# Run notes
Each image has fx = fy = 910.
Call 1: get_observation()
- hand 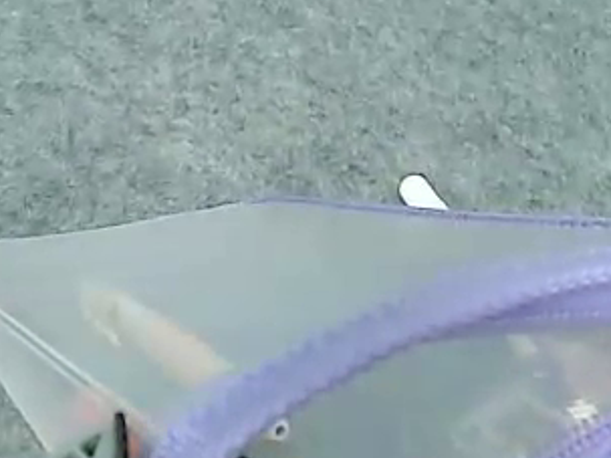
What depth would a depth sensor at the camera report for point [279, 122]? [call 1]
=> The depth is 14.2 inches.
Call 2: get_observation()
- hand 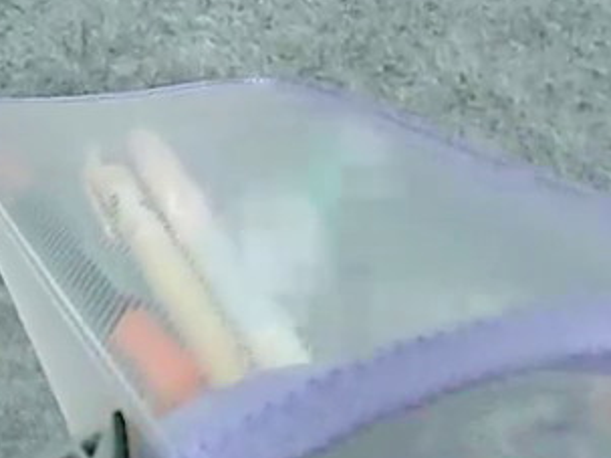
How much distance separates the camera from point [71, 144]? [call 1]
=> Somewhere near 12.7 inches.
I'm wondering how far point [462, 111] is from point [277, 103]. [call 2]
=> Roughly 3.1 inches in a straight line.
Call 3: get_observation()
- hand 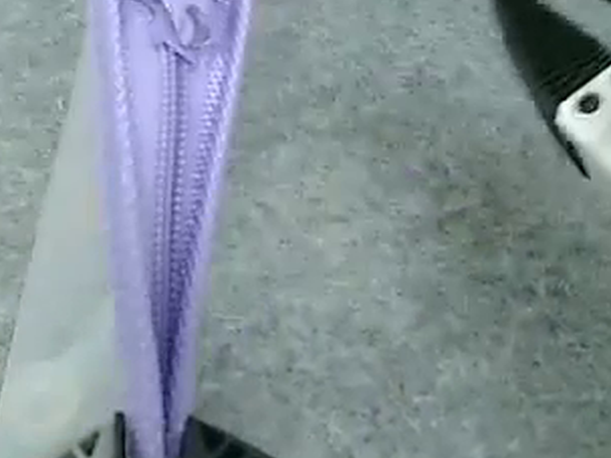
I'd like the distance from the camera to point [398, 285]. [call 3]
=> It's 15.3 inches away.
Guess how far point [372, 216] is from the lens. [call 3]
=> Estimated at 16.2 inches.
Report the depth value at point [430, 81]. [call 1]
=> 15.6 inches.
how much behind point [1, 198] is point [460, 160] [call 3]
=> 2.3 inches, approximately.
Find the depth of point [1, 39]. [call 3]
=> Estimated at 17.6 inches.
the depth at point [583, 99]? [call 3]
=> It's about 9.0 inches away.
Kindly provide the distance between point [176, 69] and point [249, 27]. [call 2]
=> Around 1.3 inches, point to point.
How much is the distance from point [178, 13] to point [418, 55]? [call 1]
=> About 4.1 inches apart.
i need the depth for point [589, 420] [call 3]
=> 14.3 inches from the camera.
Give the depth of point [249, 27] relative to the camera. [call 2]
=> It's 12.9 inches away.
